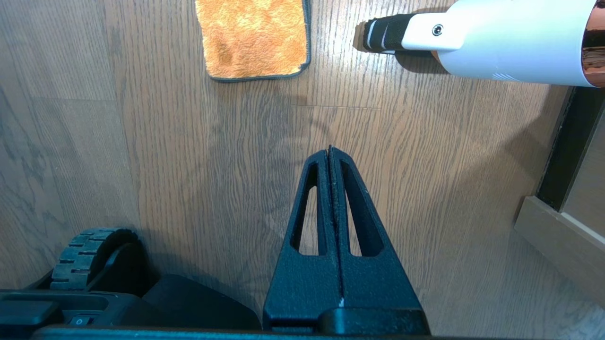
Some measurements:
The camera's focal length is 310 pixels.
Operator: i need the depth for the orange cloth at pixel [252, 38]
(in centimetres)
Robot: 39.3 centimetres
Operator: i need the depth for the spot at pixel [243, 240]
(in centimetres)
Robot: 51.1 centimetres
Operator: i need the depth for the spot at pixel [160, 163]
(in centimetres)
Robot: 46.8 centimetres
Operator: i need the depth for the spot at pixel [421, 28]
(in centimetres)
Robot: 28.1 centimetres
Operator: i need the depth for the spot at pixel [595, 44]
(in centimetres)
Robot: 18.5 centimetres
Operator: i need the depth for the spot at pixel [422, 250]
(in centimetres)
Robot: 51.2 centimetres
